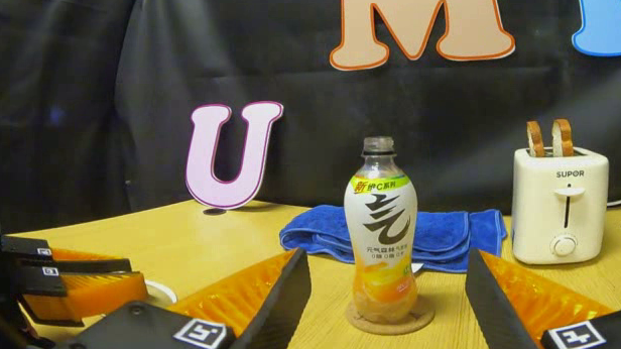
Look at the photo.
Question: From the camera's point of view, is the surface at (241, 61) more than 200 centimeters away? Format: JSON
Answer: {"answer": false}

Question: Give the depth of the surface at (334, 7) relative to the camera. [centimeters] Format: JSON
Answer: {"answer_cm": 58.9}

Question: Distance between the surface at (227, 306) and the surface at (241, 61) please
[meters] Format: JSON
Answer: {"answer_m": 0.742}

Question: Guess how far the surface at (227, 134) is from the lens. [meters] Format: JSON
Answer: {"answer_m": 0.806}

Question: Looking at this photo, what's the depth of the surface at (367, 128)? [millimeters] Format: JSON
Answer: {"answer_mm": 628}

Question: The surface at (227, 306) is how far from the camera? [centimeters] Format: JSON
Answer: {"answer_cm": 10.9}

